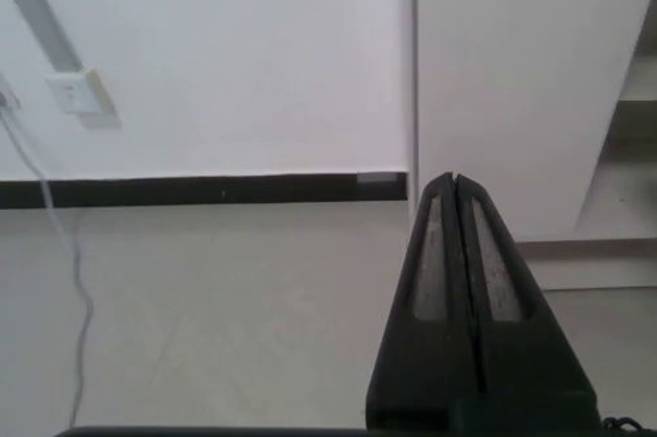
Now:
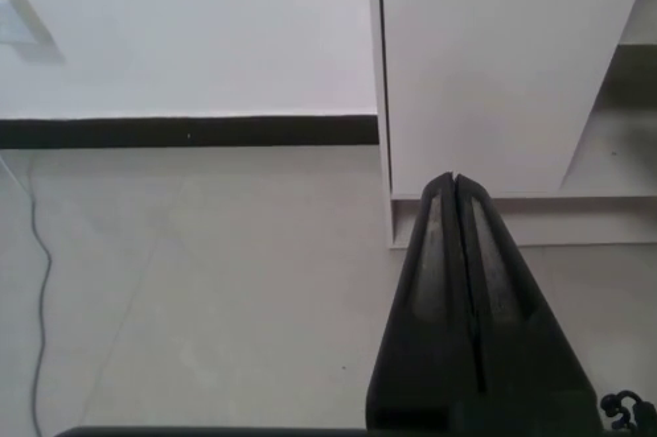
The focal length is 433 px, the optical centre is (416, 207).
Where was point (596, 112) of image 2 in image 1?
[604, 163]
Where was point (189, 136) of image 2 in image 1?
[225, 193]
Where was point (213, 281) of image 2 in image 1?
[246, 328]
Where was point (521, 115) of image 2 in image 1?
[538, 163]
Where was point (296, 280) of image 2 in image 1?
[326, 326]
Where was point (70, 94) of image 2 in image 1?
[122, 156]
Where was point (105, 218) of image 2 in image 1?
[144, 270]
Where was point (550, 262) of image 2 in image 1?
[565, 306]
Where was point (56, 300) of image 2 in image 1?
[95, 347]
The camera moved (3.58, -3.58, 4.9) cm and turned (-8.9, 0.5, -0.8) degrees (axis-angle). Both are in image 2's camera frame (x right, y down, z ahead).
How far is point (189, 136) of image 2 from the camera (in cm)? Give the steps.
In image 1: (225, 193)
Lens distortion: small
Without the rotation = (225, 193) rotated by (8.9, -0.5, 0.8) degrees = (218, 122)
Parallax in x = 218 − 189 = 29 px
Pixels from centre = 218 − 416 = -198 px
Depth = (focal length × move right − pixels from centre × move ahead) ÷ parallax = (433 × 3.58 − (-198) × 4.9) ÷ 29 = (1550.14 − (-970.2)) ÷ 29 = 2520.34 ÷ 29 = 86.9 cm
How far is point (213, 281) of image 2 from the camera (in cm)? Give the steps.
In image 1: (246, 328)
Lens distortion: small
Without the rotation = (246, 328) rotated by (8.9, -0.5, 0.8) degrees = (246, 256)
Parallax in x = 246 − 213 = 33 px
Pixels from centre = 246 − 416 = -170 px
Depth = (focal length × move right − pixels from centre × move ahead) ÷ parallax = (433 × 3.58 − (-170) × 4.9) ÷ 33 = (1550.14 − (-833)) ÷ 33 = 2383.14 ÷ 33 = 72.2 cm
